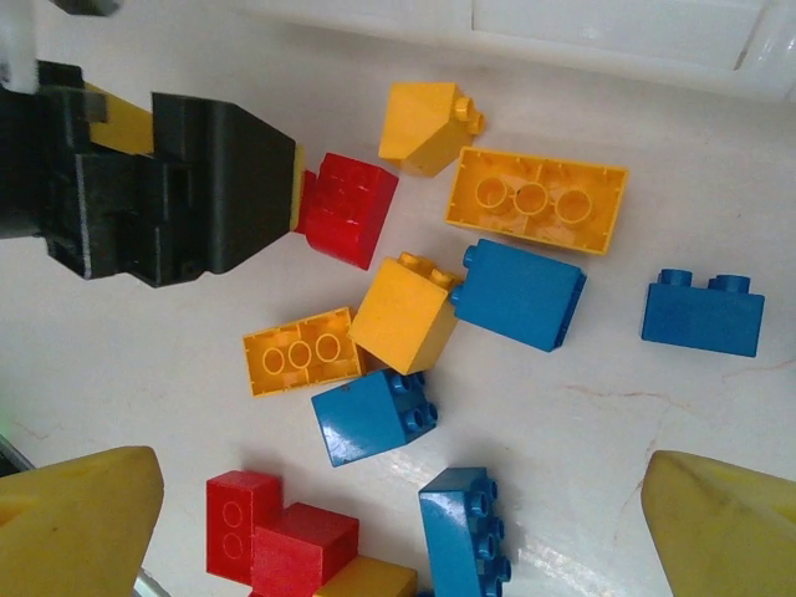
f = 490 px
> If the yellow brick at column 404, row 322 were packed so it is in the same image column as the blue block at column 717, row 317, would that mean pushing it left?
No.
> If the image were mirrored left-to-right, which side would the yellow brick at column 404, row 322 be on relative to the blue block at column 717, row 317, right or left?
Right.
